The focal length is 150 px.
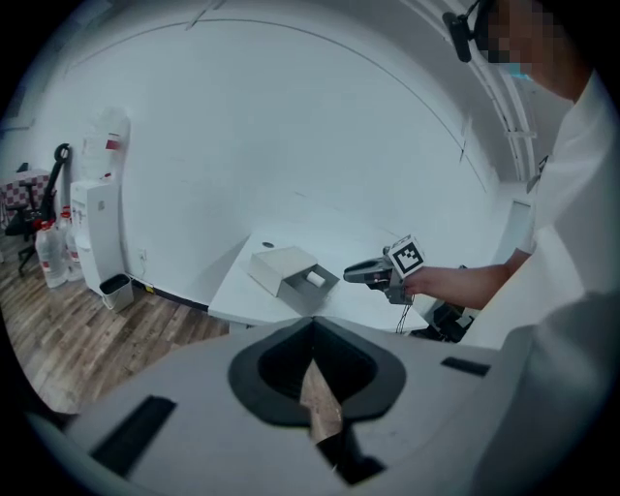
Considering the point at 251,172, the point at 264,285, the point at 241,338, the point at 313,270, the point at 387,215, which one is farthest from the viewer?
the point at 387,215

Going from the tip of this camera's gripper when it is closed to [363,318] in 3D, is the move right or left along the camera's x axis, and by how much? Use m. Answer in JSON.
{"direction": "right", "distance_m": 0.172}

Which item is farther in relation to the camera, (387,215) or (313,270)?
(387,215)

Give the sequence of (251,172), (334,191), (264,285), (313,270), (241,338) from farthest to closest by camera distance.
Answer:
(334,191) > (251,172) > (313,270) > (264,285) > (241,338)

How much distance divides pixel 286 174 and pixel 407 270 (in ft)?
2.329

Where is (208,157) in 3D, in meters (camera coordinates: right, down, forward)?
(-0.545, -0.478, 0.604)

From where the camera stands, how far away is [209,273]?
83.5cm

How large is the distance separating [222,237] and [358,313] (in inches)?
31.68

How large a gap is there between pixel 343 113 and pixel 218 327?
5.232 ft

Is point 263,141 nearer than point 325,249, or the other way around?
point 263,141

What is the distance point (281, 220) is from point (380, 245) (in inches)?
27.47

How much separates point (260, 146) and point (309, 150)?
0.261m

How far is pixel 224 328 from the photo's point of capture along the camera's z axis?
2.908 feet

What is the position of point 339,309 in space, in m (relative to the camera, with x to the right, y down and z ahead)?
(0.094, 0.211, 0.468)

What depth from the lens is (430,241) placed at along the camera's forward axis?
107.4 centimetres

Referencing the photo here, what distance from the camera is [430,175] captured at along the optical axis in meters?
0.855

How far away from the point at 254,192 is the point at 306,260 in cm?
47.8

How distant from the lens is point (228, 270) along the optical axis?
85.2cm

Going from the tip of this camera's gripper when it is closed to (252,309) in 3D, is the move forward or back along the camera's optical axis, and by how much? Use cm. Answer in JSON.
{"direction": "forward", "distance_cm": 22.9}

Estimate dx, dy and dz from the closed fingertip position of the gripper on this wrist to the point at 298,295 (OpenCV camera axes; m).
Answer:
(-0.043, 0.078, 0.272)

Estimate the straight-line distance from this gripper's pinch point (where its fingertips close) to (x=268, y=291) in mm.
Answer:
351

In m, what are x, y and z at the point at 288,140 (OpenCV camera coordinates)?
(-0.124, -0.559, 0.659)

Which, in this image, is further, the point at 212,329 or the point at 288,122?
the point at 212,329

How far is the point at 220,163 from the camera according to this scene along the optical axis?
24.87 inches

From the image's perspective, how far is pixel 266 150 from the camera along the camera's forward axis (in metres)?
0.659

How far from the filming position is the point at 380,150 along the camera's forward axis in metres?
0.746

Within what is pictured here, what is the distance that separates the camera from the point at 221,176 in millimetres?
659
